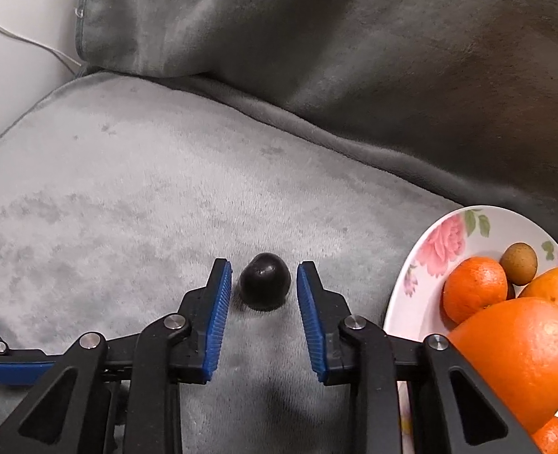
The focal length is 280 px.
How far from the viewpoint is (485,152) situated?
0.150 metres

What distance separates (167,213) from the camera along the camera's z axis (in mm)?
168

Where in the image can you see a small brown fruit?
[518,263]

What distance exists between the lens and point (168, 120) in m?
0.220

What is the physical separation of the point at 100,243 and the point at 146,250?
0.114 feet

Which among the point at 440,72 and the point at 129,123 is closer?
the point at 440,72

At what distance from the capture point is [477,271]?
111mm

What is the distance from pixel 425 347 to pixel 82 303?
165 mm

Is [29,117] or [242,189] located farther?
[29,117]

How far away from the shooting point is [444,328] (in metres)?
0.124

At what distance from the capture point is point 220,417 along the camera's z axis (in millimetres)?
106

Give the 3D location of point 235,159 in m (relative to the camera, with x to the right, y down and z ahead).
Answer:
(-0.031, -0.048, 0.195)

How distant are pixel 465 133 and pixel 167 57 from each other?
0.259 meters

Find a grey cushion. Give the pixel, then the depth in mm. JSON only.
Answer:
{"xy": [305, 23], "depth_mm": 155}

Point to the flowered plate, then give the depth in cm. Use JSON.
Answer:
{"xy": [442, 238], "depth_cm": 13.2}

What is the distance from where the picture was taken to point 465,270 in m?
0.117

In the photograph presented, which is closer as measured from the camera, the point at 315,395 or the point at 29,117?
the point at 315,395

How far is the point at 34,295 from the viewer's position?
125 mm

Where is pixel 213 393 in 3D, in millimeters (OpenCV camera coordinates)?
(-29, 79, 112)

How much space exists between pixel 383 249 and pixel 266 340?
84mm
